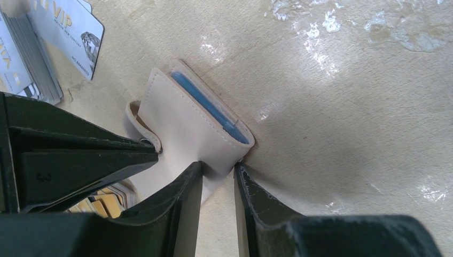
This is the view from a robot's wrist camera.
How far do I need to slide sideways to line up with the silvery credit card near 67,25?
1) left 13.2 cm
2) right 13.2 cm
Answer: 1
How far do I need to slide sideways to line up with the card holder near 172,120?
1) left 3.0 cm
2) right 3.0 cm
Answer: 1
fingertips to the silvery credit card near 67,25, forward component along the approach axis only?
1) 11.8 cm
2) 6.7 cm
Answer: 1
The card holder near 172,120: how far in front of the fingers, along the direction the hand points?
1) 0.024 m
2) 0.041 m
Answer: 1
